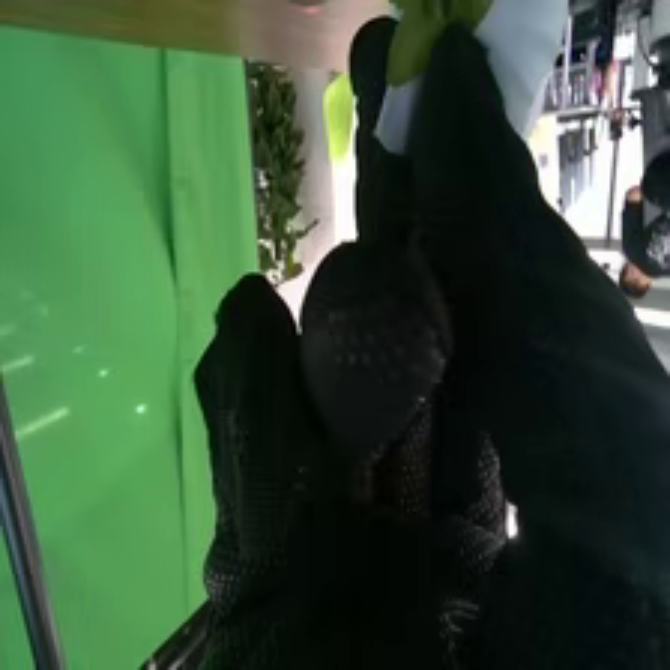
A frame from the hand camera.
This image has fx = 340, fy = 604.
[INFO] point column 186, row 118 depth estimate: 43.9 in
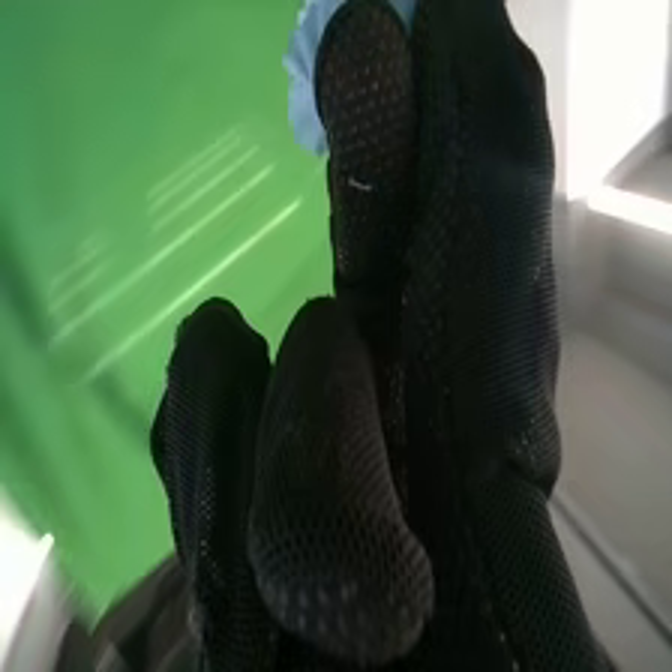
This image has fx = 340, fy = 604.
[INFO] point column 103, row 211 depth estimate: 39.7 in
